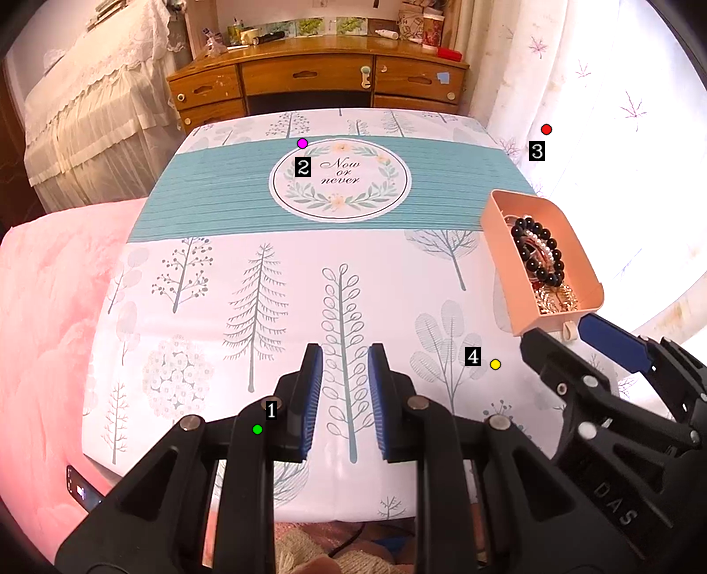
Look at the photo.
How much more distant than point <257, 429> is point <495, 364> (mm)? Roughly 161 mm.
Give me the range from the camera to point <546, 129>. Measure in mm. Around 417 mm.
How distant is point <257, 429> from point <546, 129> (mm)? approx 703 mm
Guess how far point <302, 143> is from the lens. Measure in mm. About 420 mm.
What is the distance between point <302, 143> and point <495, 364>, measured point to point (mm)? ~429 mm
